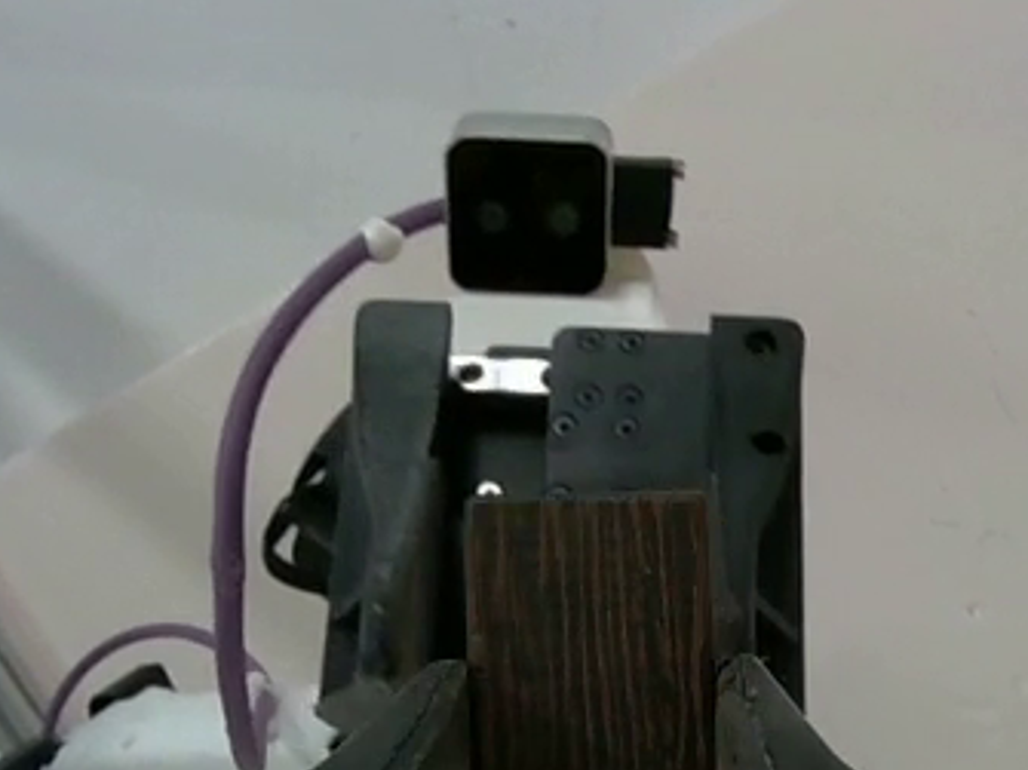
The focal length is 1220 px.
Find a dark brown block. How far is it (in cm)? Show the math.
Pixel: (590, 654)
Endpoints: (472, 645), (711, 638)
Apparent size = √((711 − 472)² + (645 − 638)²) = 239 px
Actual size ≈ 2.9 cm
Depth = focal length × actual size ÷ apparent size = 1220 × 2.9 ÷ 239 = 14.8 cm
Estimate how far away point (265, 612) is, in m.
0.772
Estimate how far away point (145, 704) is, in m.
0.511
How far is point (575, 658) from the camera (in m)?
0.146
